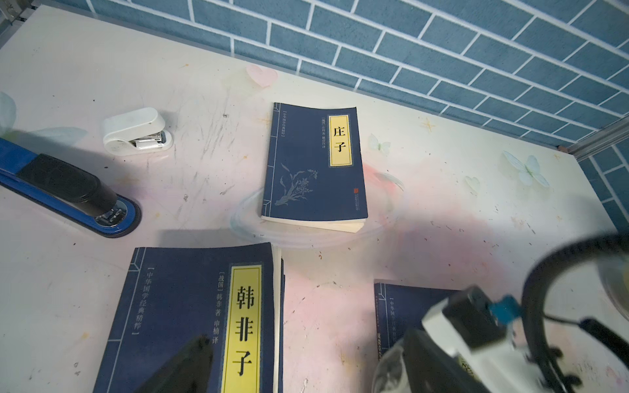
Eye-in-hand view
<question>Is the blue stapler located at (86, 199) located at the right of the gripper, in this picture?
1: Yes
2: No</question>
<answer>2</answer>
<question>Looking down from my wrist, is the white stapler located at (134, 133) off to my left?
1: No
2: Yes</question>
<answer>2</answer>
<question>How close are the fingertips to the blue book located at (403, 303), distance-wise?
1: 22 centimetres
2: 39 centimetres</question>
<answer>1</answer>
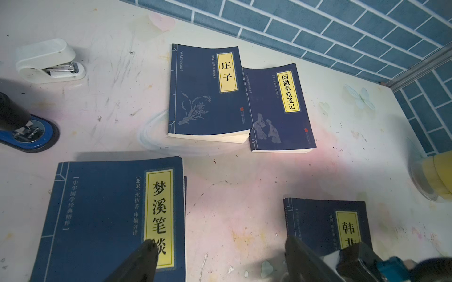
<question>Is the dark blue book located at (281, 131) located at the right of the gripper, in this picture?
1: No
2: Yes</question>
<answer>2</answer>
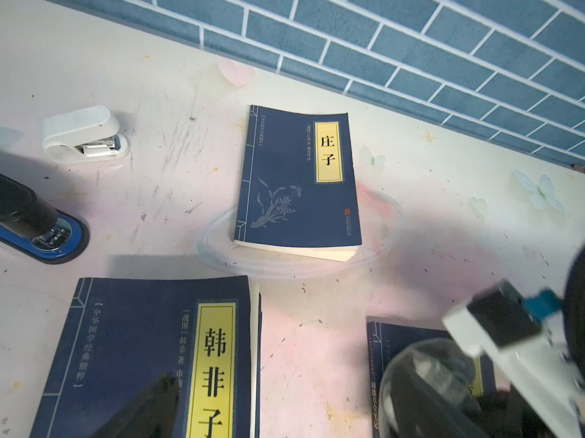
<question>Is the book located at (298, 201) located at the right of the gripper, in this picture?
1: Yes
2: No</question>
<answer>1</answer>
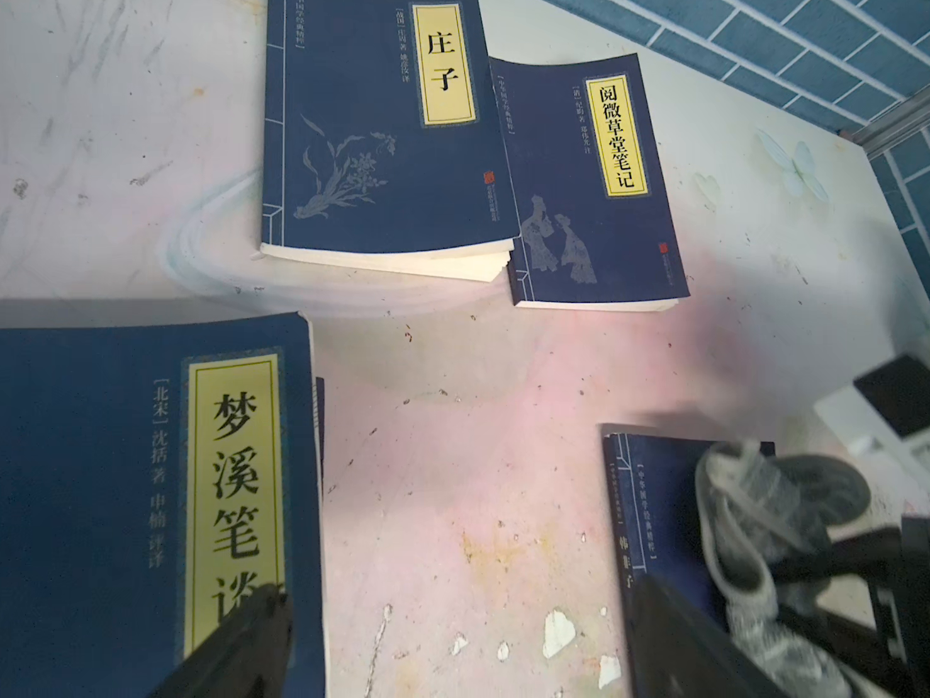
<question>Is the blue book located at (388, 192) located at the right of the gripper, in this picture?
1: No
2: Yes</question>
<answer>1</answer>
